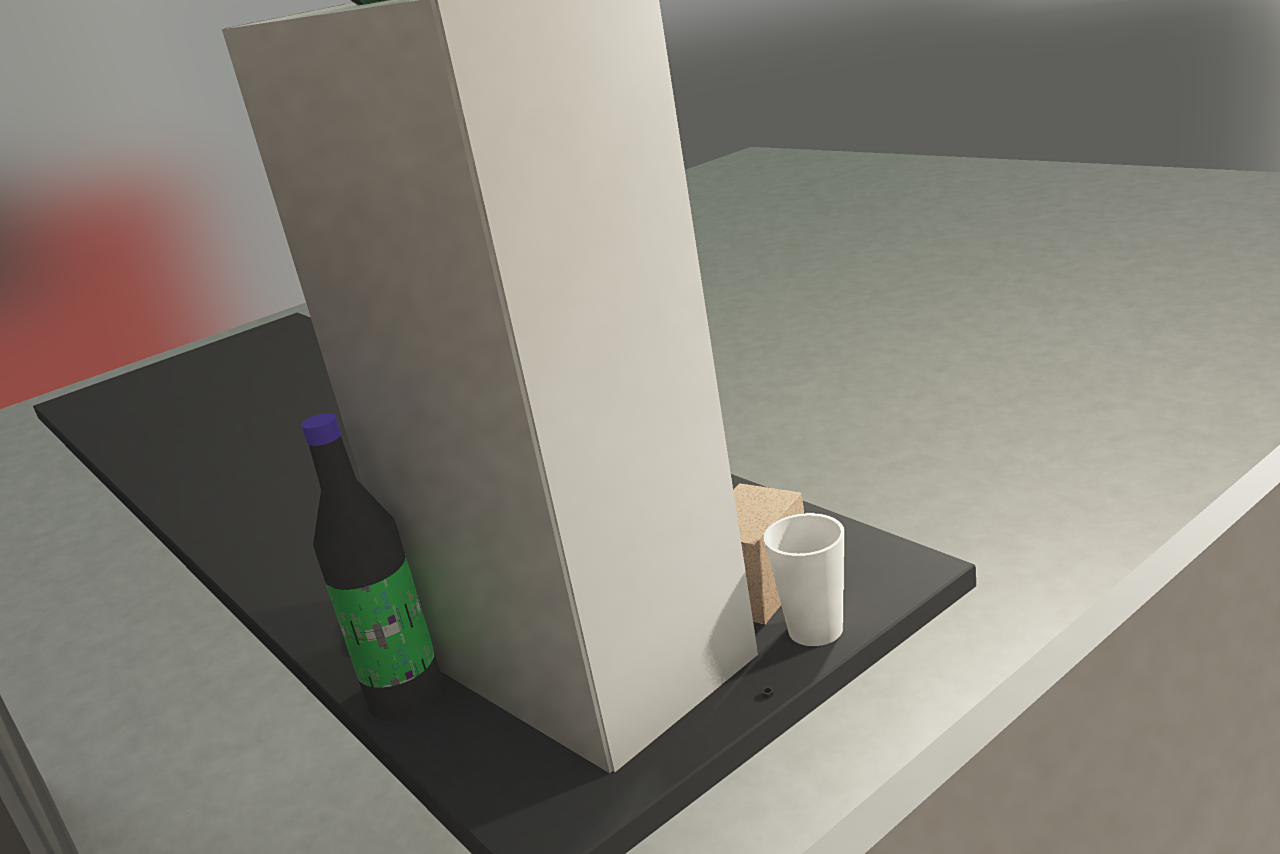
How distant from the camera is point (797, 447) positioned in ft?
10.281

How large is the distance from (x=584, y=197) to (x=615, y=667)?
15.11 inches

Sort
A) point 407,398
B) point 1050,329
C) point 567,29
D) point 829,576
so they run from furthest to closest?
point 1050,329
point 829,576
point 407,398
point 567,29

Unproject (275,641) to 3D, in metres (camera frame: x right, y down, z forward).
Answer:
(-0.403, 0.237, 1.213)

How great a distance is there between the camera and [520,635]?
948 millimetres

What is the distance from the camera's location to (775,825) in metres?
1.868

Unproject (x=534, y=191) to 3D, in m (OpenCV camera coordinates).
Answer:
(-0.073, -0.163, 0.759)

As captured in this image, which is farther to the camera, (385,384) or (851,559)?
(851,559)

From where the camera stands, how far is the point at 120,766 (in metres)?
2.322

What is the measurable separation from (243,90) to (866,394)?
268.6 cm

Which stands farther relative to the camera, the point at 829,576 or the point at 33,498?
the point at 33,498

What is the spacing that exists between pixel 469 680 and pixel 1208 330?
3053 mm

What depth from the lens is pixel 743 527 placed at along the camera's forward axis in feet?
3.549

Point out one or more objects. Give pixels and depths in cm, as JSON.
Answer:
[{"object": "cup", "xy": [809, 575], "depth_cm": 100.1}]

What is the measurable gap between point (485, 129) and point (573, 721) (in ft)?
1.647

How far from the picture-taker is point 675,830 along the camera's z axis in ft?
6.220

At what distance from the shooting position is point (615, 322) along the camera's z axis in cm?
83.6

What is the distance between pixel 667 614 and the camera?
0.943m
